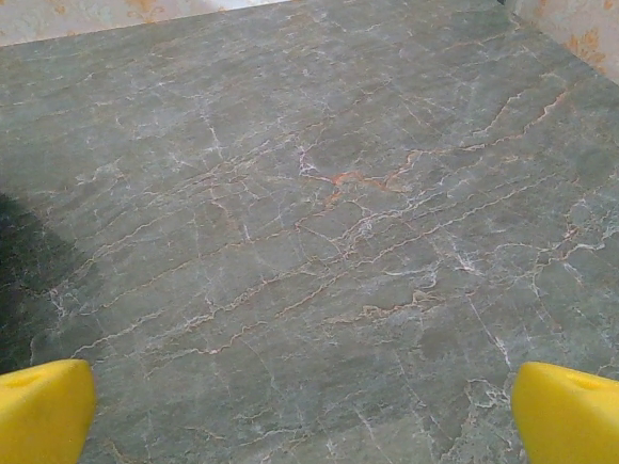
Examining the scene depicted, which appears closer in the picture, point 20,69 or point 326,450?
point 326,450

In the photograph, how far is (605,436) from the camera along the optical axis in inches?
2.69

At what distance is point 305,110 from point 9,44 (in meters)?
0.302

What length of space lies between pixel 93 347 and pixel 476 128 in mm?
239

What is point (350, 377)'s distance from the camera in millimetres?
161

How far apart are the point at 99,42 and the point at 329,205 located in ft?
0.954

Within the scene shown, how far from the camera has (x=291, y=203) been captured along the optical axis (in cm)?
22.3

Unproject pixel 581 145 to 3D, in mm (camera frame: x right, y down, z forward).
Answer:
(158, -50, 243)

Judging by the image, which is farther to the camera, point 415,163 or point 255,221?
point 415,163

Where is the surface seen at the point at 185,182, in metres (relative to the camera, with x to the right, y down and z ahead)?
(-0.071, -0.028, 0.237)

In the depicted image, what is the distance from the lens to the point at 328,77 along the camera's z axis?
30.5 centimetres

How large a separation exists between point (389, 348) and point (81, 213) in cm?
17.6

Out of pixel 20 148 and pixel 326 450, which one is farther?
pixel 20 148

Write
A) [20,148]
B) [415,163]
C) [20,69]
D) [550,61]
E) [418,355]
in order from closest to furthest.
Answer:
[418,355] → [415,163] → [20,148] → [550,61] → [20,69]

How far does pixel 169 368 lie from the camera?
16.7 centimetres

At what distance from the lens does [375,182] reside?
0.230m

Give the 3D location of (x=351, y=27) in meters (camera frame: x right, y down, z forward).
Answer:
(0.037, -0.178, 0.358)

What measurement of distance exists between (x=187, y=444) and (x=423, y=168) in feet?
0.586

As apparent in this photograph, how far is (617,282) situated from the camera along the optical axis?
0.182 metres

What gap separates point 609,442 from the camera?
0.221ft

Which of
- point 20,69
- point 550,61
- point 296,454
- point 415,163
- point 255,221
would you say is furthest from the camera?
point 20,69

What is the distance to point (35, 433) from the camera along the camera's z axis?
0.075 meters

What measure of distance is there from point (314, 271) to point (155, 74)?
0.743ft
